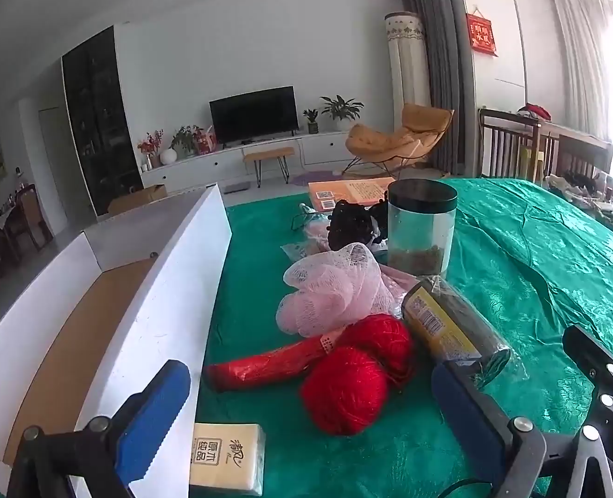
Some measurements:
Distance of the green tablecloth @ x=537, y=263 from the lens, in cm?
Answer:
approx. 34.5 centimeters
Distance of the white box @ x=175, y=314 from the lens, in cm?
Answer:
approx. 22.8 centimeters
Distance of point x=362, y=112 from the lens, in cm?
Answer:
approx. 286.0 centimeters
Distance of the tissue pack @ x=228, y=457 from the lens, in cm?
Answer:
approx. 16.1 centimeters
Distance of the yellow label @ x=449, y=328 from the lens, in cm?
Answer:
approx. 21.7 centimeters
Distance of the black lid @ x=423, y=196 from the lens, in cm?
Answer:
approx. 30.3 centimeters
